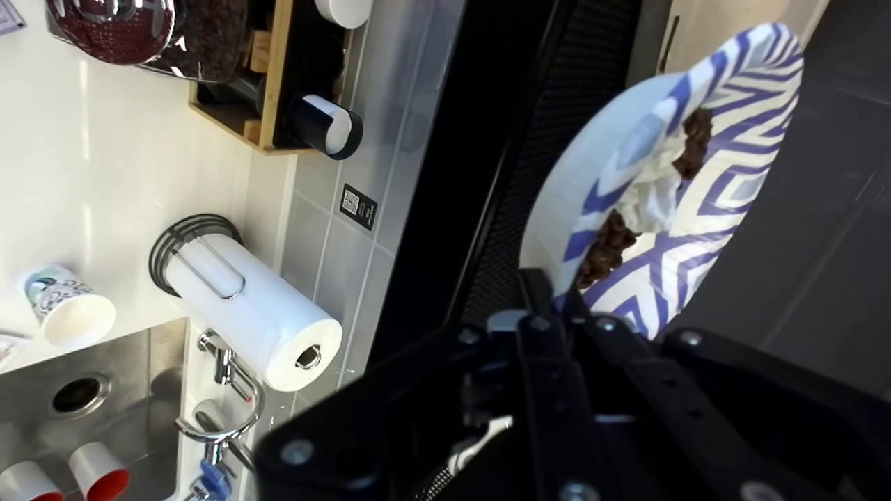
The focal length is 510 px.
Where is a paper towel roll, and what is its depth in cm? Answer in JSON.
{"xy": [280, 331], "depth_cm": 74.0}
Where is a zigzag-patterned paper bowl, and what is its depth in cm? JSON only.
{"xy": [561, 228], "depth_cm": 15.4}
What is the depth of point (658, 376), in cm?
9.9
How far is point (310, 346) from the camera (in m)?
0.778
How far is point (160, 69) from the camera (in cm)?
57.8
